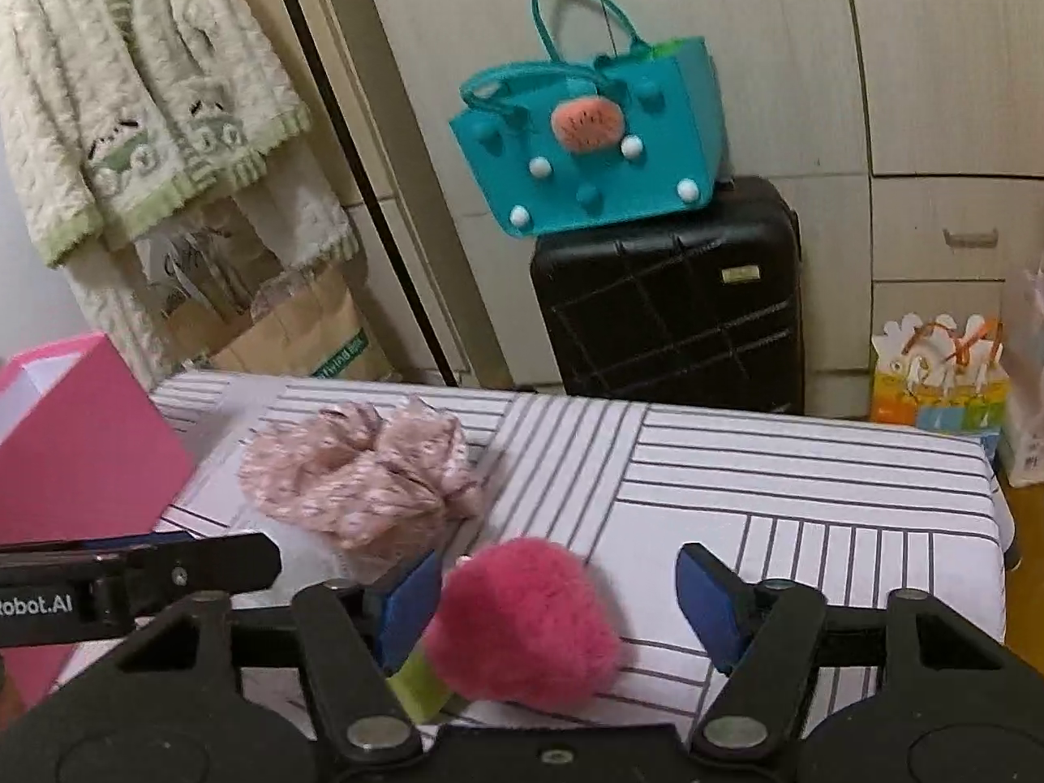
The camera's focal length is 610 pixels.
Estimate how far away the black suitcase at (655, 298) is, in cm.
81.4
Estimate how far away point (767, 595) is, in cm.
9.9
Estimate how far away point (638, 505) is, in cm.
23.7
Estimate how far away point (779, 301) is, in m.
0.72
